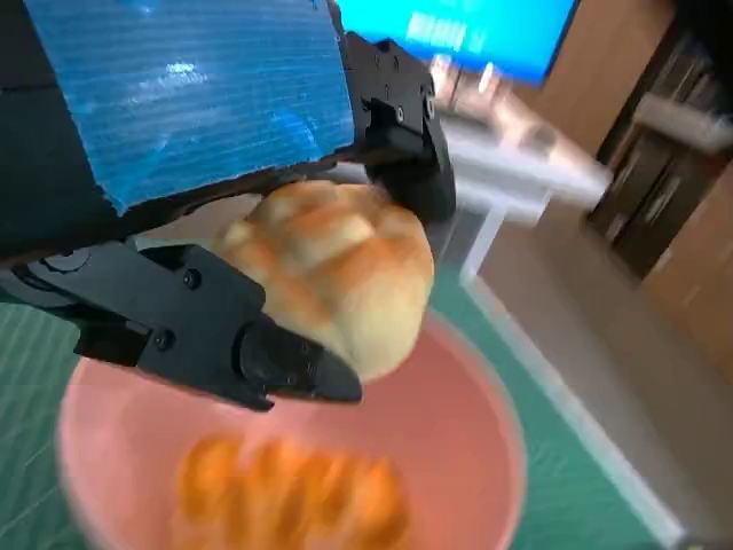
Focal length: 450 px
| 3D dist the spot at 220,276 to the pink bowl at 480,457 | 168mm |
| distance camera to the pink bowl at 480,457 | 207mm |
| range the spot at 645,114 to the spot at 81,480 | 3634mm |
